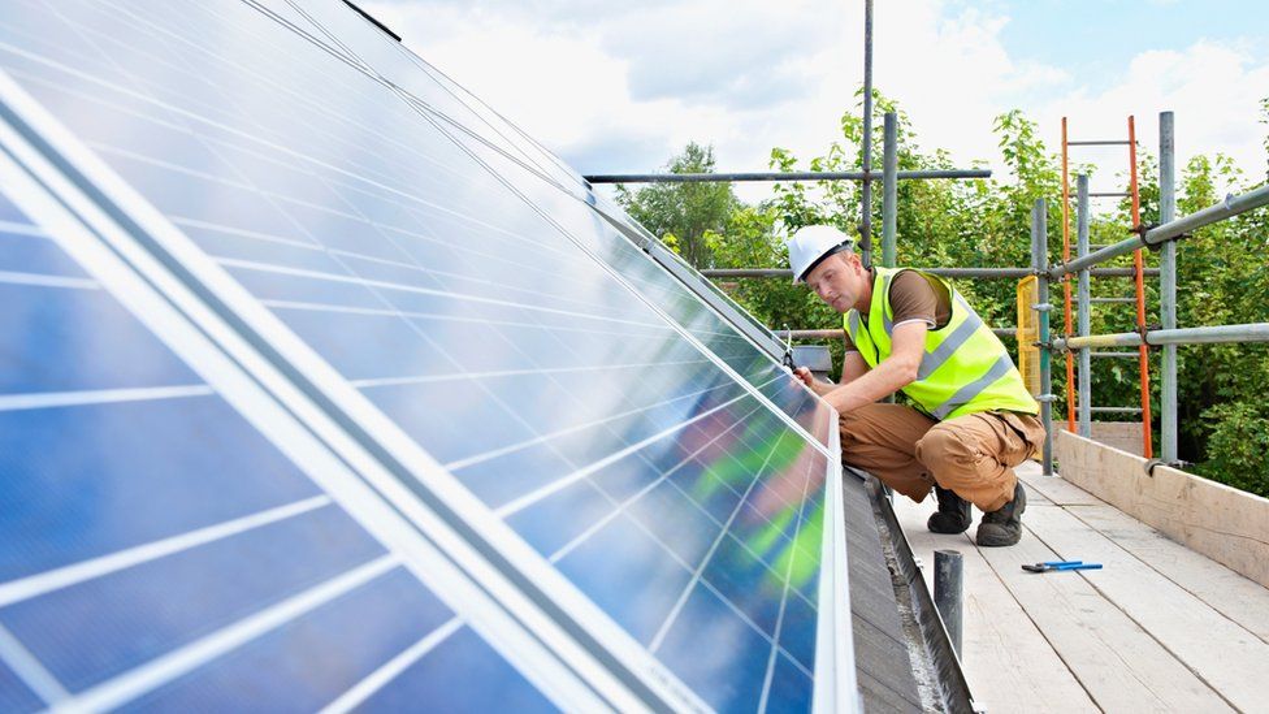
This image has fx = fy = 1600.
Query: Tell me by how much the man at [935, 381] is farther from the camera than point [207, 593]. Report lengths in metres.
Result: about 2.97 metres
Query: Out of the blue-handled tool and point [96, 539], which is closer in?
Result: point [96, 539]
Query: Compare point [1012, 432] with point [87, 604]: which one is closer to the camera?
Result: point [87, 604]
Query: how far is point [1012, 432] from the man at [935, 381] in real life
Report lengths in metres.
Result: about 0.28 metres
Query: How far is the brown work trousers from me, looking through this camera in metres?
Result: about 4.49 metres
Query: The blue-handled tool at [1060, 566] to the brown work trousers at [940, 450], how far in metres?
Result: about 0.50 metres
